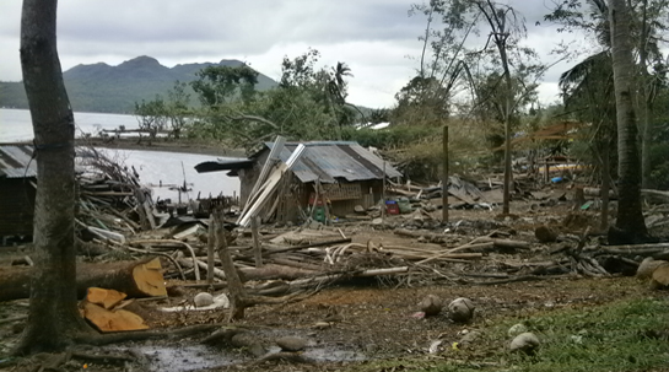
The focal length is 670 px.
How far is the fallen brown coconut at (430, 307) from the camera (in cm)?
853.1
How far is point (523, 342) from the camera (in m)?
6.199
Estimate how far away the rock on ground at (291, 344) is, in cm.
701.8
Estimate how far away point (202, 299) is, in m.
9.320
